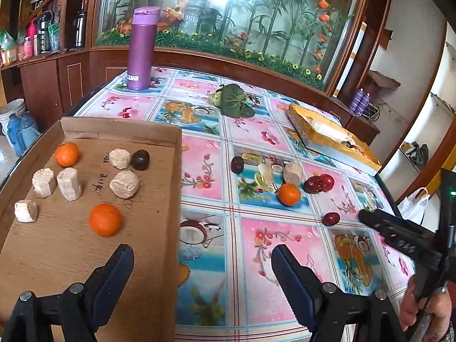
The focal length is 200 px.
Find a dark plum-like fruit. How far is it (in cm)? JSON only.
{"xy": [140, 159], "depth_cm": 24.0}
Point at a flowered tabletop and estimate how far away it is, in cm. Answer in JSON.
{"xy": [266, 304], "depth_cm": 17.0}
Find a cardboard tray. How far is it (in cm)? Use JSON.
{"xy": [152, 233], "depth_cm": 19.7}
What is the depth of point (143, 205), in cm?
21.7
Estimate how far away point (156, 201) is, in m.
0.225
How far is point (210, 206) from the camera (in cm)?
24.0
